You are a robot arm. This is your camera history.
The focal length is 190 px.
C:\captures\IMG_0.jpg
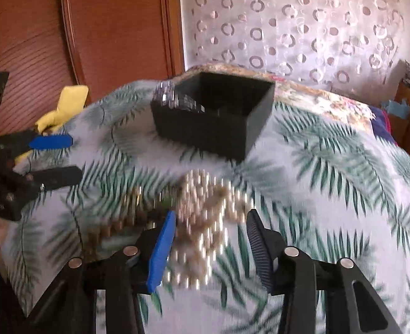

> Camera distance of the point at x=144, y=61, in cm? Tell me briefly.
About 104.9 centimetres from the camera.
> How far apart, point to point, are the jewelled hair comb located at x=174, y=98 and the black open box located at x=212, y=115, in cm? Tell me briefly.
That's roughly 5.6 centimetres.
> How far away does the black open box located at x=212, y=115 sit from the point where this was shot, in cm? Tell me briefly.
18.9 centimetres.
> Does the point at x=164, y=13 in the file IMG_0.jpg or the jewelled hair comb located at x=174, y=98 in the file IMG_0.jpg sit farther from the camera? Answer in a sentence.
It would be the point at x=164, y=13 in the file IMG_0.jpg.
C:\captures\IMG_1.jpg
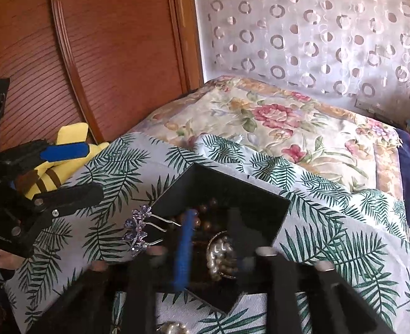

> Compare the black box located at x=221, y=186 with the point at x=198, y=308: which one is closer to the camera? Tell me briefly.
The point at x=198, y=308 is in front.
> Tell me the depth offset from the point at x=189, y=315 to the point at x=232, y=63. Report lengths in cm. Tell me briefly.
Looks like 172.0 centimetres.
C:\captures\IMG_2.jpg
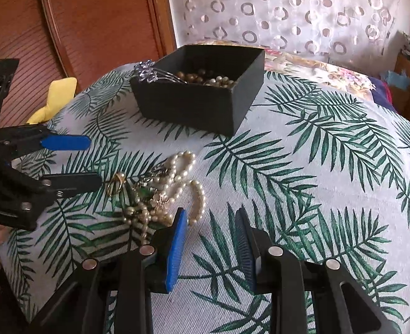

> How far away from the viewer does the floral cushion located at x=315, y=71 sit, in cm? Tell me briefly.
Approximately 88.7 centimetres.
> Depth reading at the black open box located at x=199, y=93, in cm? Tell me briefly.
Estimated at 16.7 centimetres.
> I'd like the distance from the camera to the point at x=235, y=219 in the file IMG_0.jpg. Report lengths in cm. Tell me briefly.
16.5 centimetres or so.
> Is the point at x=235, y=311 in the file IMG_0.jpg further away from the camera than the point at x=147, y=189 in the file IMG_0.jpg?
No.
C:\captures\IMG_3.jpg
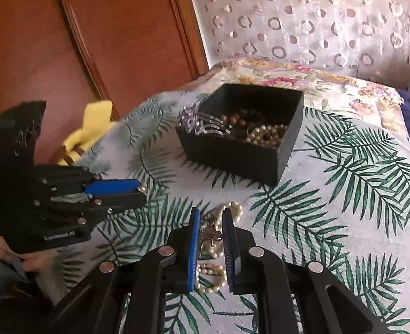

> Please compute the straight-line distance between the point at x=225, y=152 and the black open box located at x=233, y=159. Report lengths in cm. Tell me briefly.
It's about 1.2 centimetres.
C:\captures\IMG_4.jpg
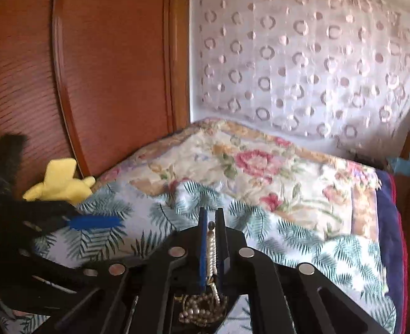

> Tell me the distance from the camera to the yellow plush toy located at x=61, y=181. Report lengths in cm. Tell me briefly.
I'd say 52.1 centimetres.
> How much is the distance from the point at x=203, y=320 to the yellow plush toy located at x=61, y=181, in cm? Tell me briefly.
Looks like 61.3 centimetres.
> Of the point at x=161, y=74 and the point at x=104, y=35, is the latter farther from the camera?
No.
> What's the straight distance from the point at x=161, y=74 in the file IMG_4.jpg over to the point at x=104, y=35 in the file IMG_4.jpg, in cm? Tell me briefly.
Somewhere around 47.9 centimetres.
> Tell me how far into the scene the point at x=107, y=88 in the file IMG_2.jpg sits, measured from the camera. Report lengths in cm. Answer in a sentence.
The point at x=107, y=88 in the file IMG_2.jpg sits about 33.8 centimetres away.
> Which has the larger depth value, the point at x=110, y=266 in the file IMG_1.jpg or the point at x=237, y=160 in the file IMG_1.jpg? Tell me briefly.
the point at x=237, y=160 in the file IMG_1.jpg
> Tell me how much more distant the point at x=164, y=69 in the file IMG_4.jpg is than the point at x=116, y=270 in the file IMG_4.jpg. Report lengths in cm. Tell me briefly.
I'd say 103.8 centimetres.
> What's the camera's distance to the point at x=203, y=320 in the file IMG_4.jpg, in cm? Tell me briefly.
Roughly 17.8 centimetres.
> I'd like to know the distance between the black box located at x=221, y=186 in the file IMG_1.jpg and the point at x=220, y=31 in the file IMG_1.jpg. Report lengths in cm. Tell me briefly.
It comes to 206.9 centimetres.
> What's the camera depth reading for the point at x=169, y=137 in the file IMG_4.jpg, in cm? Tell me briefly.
Roughly 120.2 centimetres from the viewpoint.
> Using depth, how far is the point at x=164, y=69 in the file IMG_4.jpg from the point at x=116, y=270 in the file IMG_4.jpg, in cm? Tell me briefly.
It comes to 125.2 centimetres.
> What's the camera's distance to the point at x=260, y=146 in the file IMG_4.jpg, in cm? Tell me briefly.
About 116.6 centimetres from the camera.
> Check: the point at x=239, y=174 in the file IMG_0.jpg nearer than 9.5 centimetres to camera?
No.
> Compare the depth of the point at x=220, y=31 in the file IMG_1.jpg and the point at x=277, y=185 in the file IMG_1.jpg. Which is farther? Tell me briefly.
Farther: the point at x=220, y=31 in the file IMG_1.jpg
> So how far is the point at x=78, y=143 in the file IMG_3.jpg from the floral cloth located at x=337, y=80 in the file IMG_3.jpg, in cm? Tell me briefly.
It comes to 137.2 centimetres.
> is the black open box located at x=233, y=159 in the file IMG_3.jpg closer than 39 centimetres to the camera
Yes.
